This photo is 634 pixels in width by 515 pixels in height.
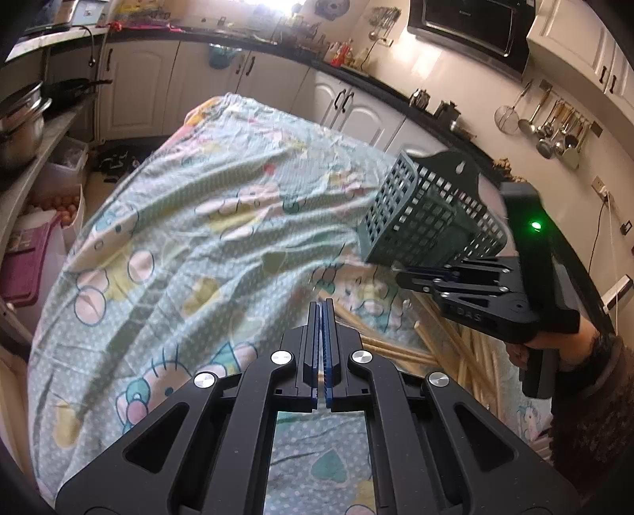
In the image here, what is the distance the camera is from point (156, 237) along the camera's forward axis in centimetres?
18.8

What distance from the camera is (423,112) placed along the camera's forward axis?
3.684 feet

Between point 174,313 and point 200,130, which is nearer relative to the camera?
point 174,313

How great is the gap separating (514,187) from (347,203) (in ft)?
0.872

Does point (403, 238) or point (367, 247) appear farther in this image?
point (367, 247)

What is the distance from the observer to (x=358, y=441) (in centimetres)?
13.9

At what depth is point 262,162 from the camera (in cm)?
32.7

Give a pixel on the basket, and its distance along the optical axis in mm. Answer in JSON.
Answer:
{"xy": [431, 221], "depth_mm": 240}

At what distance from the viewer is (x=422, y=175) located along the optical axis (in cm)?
27.6

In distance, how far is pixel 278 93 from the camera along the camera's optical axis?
1.289 metres

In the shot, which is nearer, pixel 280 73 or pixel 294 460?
pixel 294 460

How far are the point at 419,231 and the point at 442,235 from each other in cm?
3.2

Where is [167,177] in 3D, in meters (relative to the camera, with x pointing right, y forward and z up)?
(-0.175, 0.239, 0.089)

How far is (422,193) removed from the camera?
0.216 meters

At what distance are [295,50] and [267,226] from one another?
178.8cm

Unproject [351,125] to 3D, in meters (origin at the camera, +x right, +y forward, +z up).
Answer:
(0.175, 1.100, 0.635)

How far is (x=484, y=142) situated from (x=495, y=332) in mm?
1409

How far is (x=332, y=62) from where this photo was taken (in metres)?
1.407
